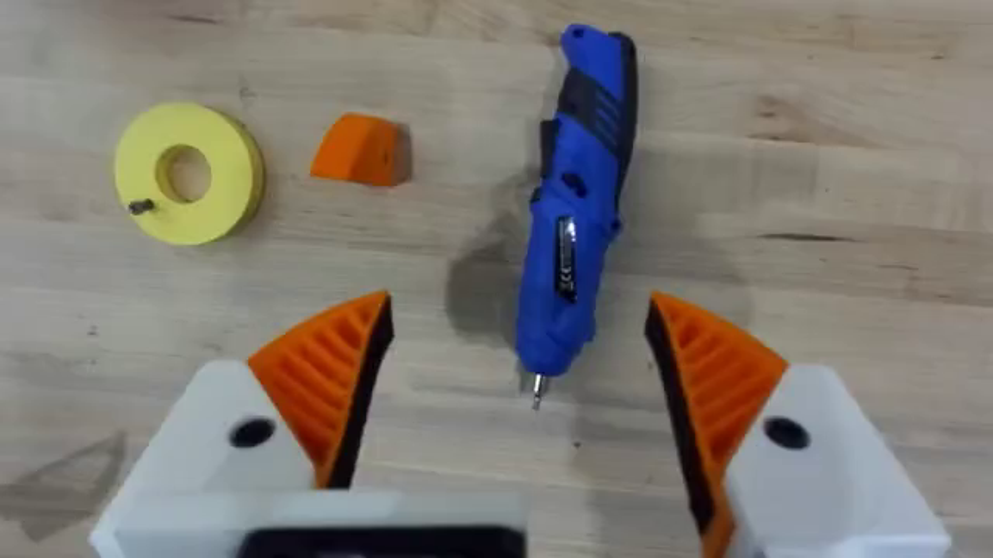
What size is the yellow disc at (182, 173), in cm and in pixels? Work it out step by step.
True size ≈ 9.2 cm
Endpoints: (115, 173), (262, 173)
Apparent size = 262 - 115 = 147 px
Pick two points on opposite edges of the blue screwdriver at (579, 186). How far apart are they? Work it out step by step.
True size ≈ 20.2 cm
Endpoints: (552, 377), (601, 32)
Apparent size = sqrt((601 - 552)^2 + (377 - 32)^2) = 348 px
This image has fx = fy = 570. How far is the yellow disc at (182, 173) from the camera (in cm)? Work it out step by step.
Depth = focal length * true size / apparent size = 570 * 9.2 / 147 = 35.7 cm
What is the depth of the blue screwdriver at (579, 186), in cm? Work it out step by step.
Depth = focal length * true size / apparent size = 570 * 20.2 / 348 = 33.1 cm
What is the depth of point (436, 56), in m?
0.358
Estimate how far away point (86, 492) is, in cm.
40.1
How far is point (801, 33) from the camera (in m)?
0.348
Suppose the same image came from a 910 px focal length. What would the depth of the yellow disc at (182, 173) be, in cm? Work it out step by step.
Depth = focal length * true size / apparent size = 910 * 9.2 / 147 = 57.0 cm
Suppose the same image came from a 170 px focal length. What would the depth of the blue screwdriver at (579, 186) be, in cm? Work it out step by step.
Depth = focal length * true size / apparent size = 170 * 20.2 / 348 = 9.9 cm
